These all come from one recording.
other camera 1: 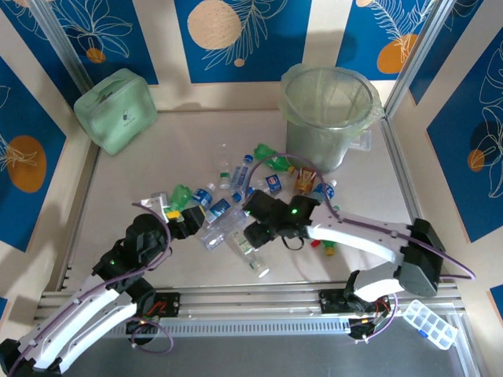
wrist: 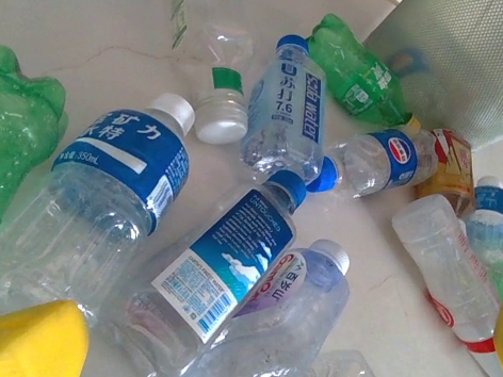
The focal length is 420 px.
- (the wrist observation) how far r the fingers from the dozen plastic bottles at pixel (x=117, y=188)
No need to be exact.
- I estimate 0.14 meters.
